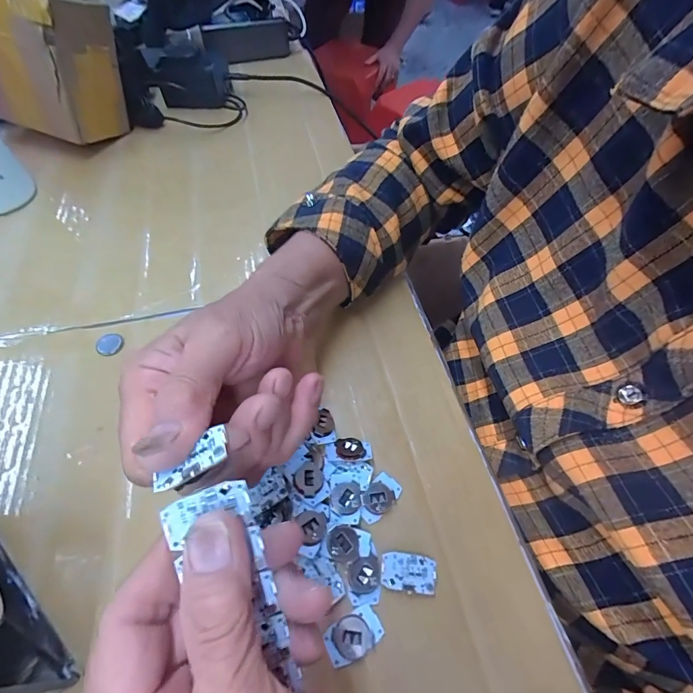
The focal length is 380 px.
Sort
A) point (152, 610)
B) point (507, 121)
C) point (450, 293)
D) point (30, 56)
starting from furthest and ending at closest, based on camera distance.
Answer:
point (450, 293), point (30, 56), point (507, 121), point (152, 610)

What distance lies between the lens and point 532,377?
0.769ft

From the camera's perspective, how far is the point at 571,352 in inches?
9.26

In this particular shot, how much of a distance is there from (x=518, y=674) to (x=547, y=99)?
1.091 feet

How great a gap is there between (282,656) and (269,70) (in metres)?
0.740

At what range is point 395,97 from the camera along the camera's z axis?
1233 millimetres

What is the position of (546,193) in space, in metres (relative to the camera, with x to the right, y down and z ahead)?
(0.124, -0.095, 0.235)

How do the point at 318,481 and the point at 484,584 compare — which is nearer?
the point at 318,481

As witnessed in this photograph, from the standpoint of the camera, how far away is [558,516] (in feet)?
0.814

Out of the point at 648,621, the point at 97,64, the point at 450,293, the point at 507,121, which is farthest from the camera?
the point at 450,293

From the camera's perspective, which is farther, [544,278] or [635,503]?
[544,278]

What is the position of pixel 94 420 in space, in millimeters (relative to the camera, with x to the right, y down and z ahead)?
(-175, 52, 265)

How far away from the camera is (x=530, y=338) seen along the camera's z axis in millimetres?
248

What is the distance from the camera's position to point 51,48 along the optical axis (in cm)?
35.7

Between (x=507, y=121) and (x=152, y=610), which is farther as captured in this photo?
(x=507, y=121)

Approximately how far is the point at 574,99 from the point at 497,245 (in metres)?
0.091

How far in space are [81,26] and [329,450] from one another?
1.555ft

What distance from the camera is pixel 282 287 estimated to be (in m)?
0.234

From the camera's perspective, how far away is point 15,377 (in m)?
0.280

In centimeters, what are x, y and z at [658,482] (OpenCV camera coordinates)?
(15.6, 6.8, 19.0)

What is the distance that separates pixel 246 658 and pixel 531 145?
0.277m

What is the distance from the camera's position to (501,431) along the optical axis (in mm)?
283

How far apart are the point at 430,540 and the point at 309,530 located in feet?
0.388
